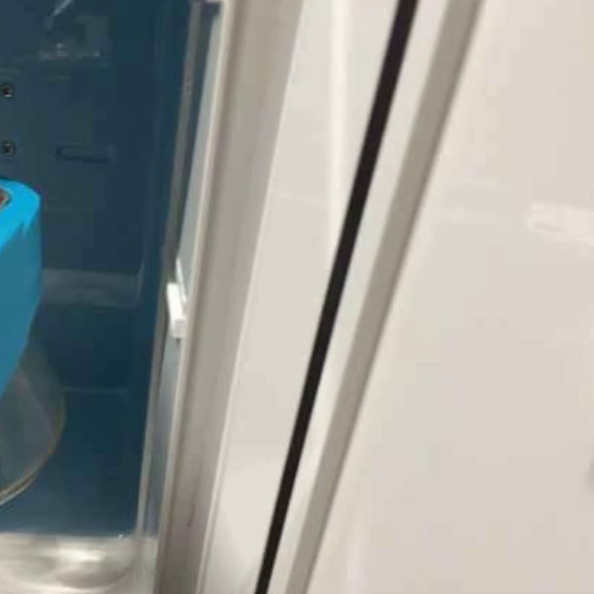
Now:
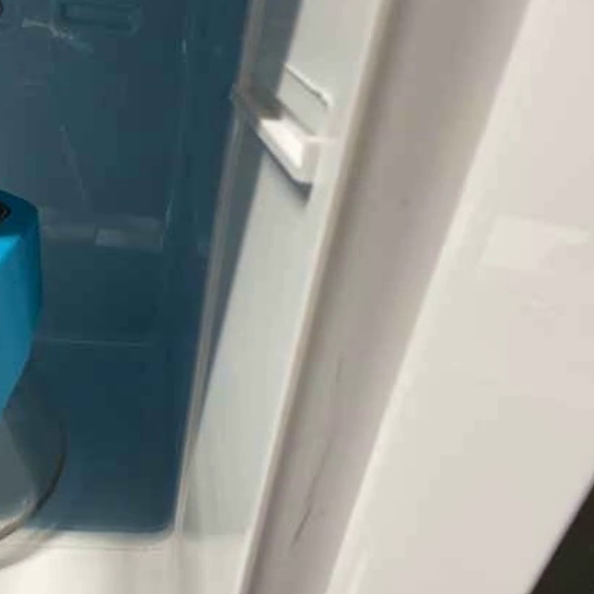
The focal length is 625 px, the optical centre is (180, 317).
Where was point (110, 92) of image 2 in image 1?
[84, 204]
